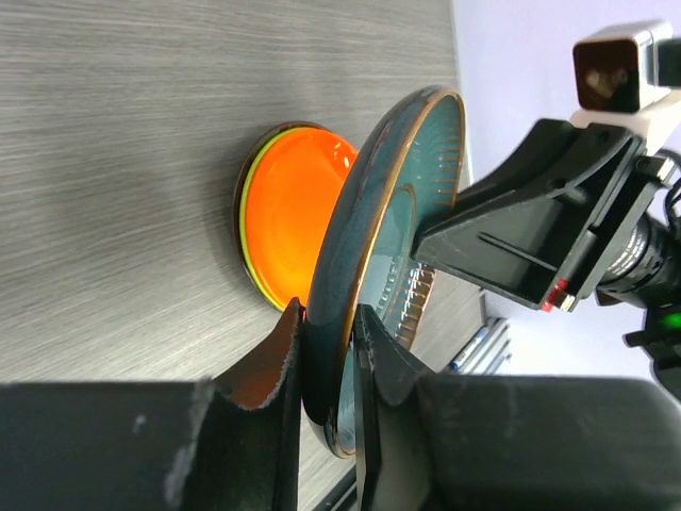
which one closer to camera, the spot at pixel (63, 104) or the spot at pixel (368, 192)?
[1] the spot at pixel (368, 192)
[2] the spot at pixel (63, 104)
1
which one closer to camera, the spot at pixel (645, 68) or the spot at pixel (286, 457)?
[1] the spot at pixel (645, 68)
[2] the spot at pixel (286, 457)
2
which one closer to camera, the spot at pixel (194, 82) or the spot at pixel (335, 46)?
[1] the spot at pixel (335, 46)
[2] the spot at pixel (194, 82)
2
